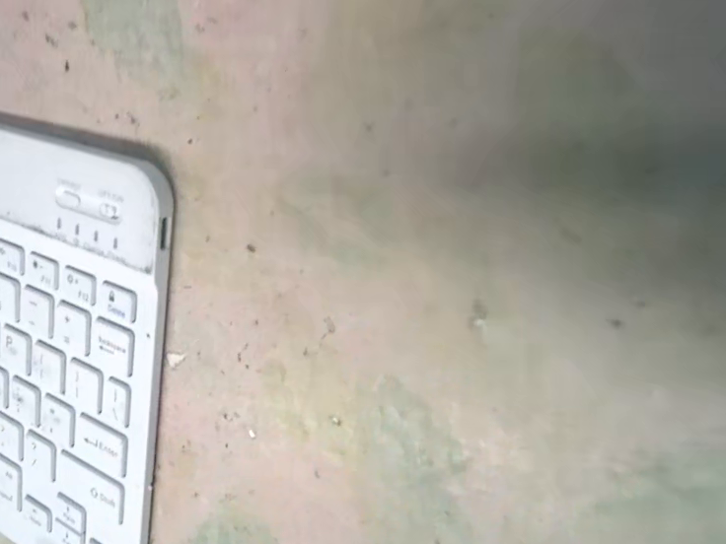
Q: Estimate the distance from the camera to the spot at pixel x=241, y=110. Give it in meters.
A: 0.173 m
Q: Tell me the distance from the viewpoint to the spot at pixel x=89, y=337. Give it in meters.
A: 0.209 m
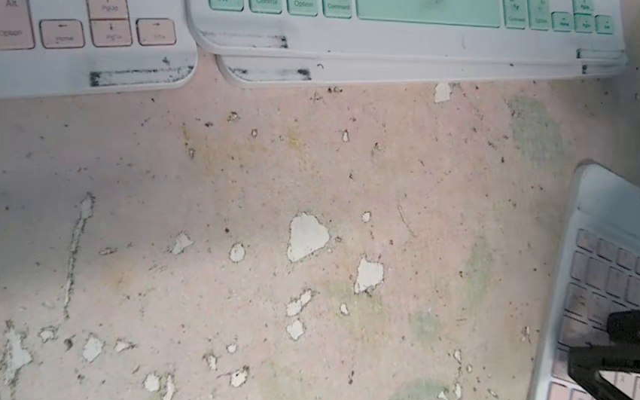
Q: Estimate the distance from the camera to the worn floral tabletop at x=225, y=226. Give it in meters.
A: 0.203 m
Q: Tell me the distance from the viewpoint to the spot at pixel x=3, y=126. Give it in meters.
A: 0.172 m
